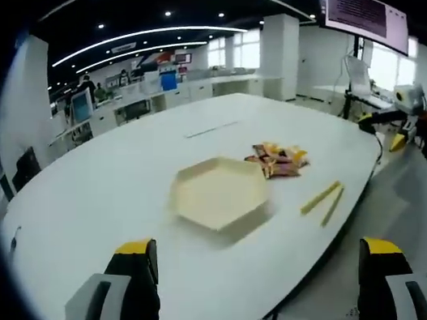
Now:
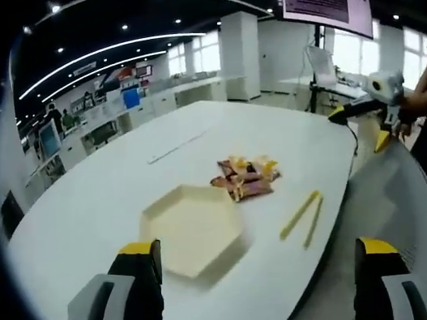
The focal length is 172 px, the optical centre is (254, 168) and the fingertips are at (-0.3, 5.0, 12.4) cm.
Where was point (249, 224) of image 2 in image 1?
[274, 198]
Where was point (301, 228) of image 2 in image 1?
[320, 208]
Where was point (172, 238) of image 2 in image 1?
[201, 198]
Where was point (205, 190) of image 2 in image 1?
[239, 163]
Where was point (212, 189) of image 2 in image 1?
[246, 163]
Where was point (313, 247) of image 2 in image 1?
[330, 226]
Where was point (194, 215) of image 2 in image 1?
[226, 183]
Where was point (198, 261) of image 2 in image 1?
[224, 217]
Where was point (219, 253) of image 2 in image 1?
[244, 214]
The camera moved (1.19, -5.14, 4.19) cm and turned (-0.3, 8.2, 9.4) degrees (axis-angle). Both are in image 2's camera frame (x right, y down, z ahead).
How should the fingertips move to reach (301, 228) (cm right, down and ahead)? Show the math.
Same point in image 1: (320, 208)
Lens distortion: small
Without the rotation = (320, 208) rotated by (0.3, -8.2, -9.4) degrees = (298, 196)
Parallax in y = 196 − 228 = -32 px
Pixels from centre = 196 − 168 = 28 px
Depth = (focal length × move down − pixels from centre × move ahead) / parallax = (172 × (-5.14) − 28 × 4.19) / (-32) = (-884.08 − 117.32) / (-32) = -1001.4 / (-32) = 31.3 cm
Right of the camera ≈ 9.0 cm
Down from the camera ≈ 11.6 cm
Offset = (right, down, depth) − fingertips = (9.0, 11.6, 31.3) − (-0.3, 5.0, 12.4) = (9.3, 6.6, 18.9) cm
Between the fingers? no
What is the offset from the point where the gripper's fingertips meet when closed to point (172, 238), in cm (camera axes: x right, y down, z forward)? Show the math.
Same point in image 1: (201, 198)
Lens distortion: too large to triangulate
Depth by eye ≈ 28.4 cm
Right of the camera ≈ -16.0 cm
Down from the camera ≈ 13.5 cm
Offset = (right, down, depth) − fingertips = (-16.0, 13.5, 28.4) − (-0.3, 5.0, 12.4) = (-15.7, 8.5, 16.0) cm
Between the fingers? no
